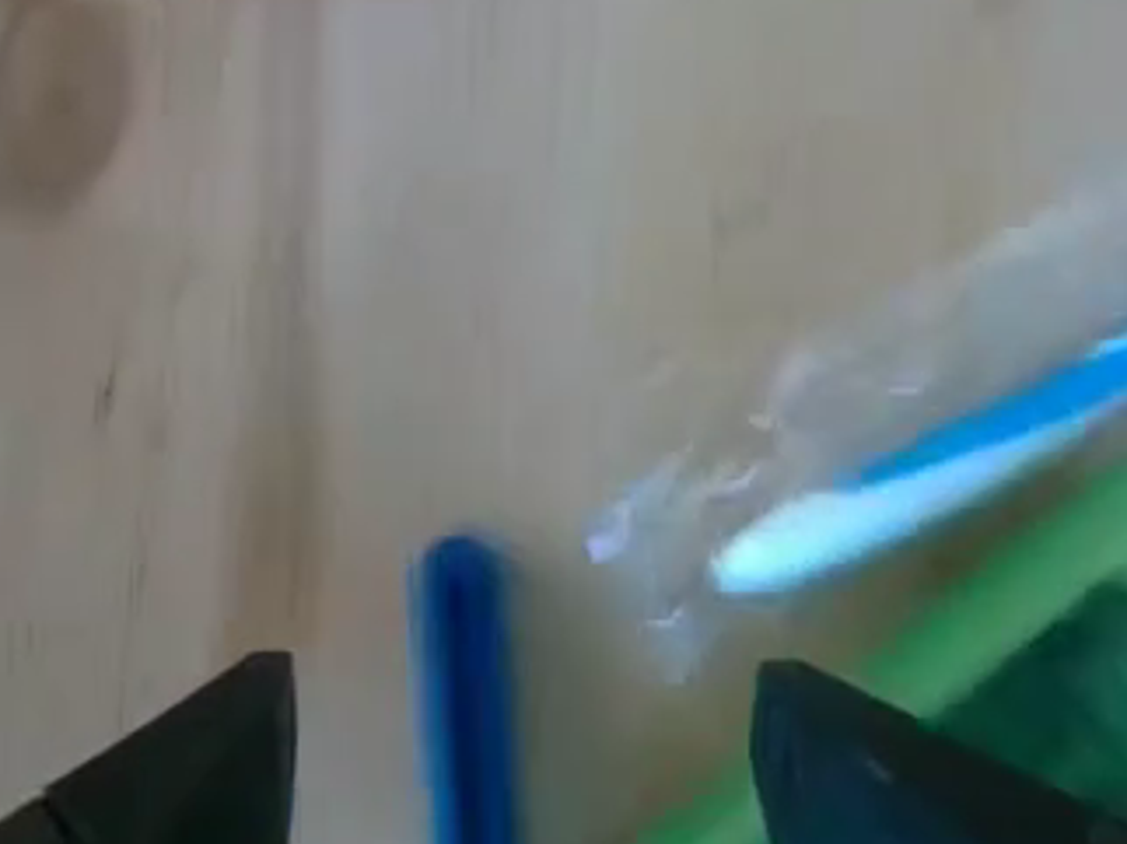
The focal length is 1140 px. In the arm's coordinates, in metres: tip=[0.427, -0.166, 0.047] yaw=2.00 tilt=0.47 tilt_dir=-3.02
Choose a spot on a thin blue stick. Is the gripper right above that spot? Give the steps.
Thin blue stick: pixel (470, 810)
Going straight down, the gripper lands at: (483, 717)
Offset right in the picture ≈ -0.001 m
Offset up in the picture ≈ -0.011 m
Picture right, in the arm's axes = (cos(yaw), sin(yaw)) = (cos(2.00), sin(2.00)) = (-0.416, 0.909)
Picture up, in the arm's axes = (-sin(yaw), cos(yaw)) = (-0.909, -0.416)
Move = offset right * picture right + offset up * picture up = -0.001 * (-0.416, 0.909) + (-0.011) * (-0.909, -0.416) = (0.010, 0.004) m
Goal = tip + move = (0.427, -0.166) + (0.010, 0.004) = (0.437, -0.162) m
Length of the move = sqrt(0.010^2 + 0.004^2) = 0.011 m
Lined up (within 0.02 m)? 0.011 < 0.02, so yes
